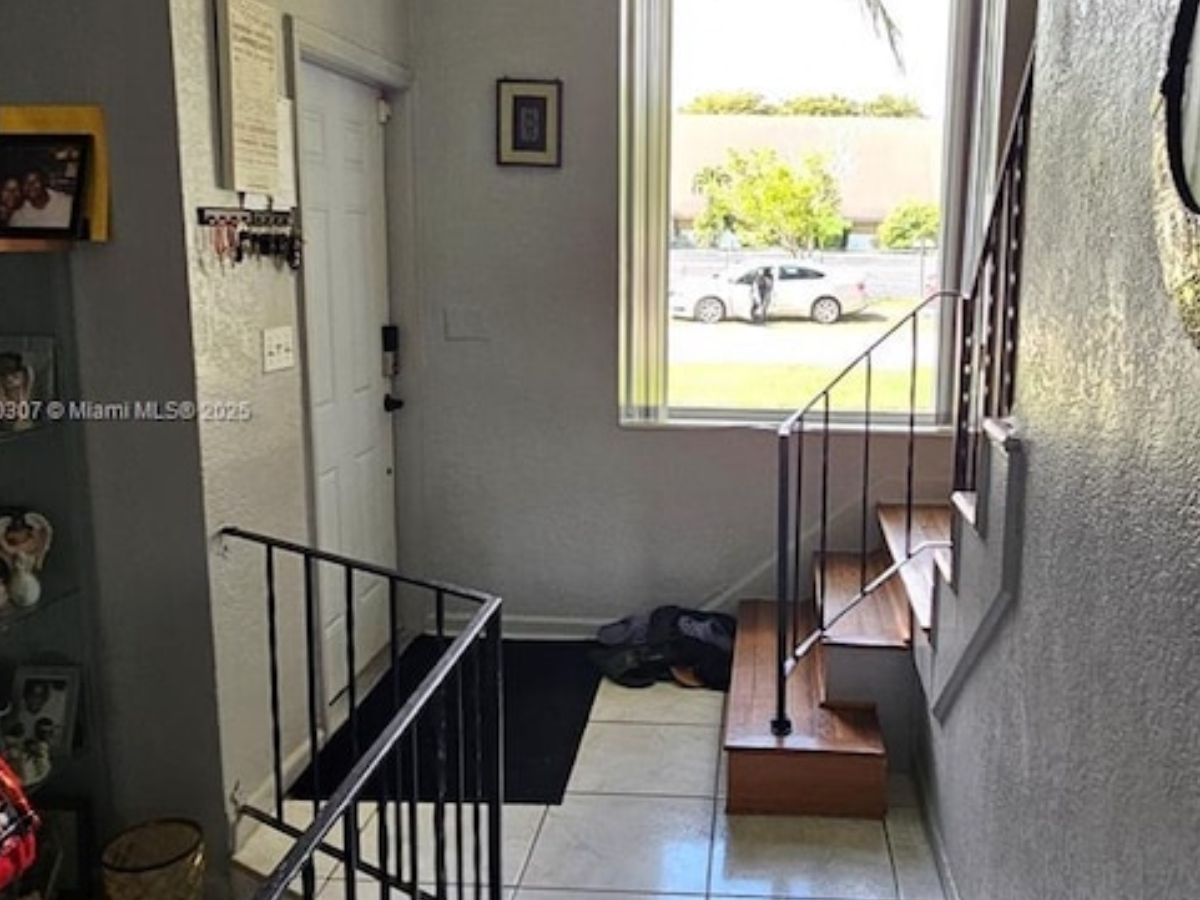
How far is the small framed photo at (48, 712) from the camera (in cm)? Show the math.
Opposite edges: (51, 663), (52, 759)
Real size ≈ 22.3 cm
Size in pixels = √((52 - 51)² + (759 - 663)²) = 96 px
Focal length ≈ 1040 px
Distance from the camera = focal length · real size / size in pixels = 1040 · 22.3 / 96 = 241.6 cm
